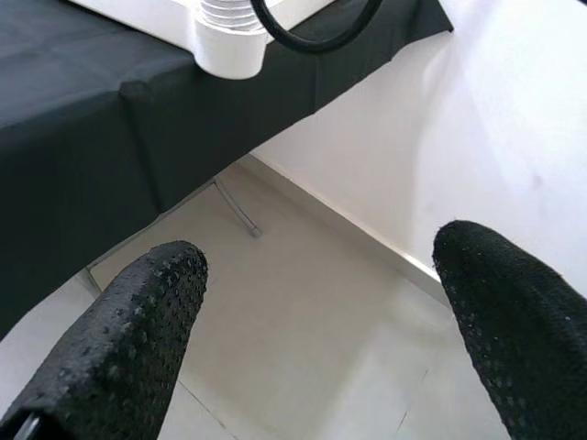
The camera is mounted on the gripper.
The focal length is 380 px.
Using depth, how far is the spot at 478,337 from the spot at 492,96, in cm? Number only. -> 74.0
Using depth, how far is the spot at 282,116 from the spot at 507,400, in cm? Number only. -> 34.8
Using depth, how far is the spot at 235,27 from the spot at 164,279, in cm? Number only. -> 23.5
Between the spot at 507,400 and the spot at 76,155, what's closest to the camera? -> spot at 507,400
Depth of the spot at 164,279 from the viewer, in cm? Number only. -> 7.7
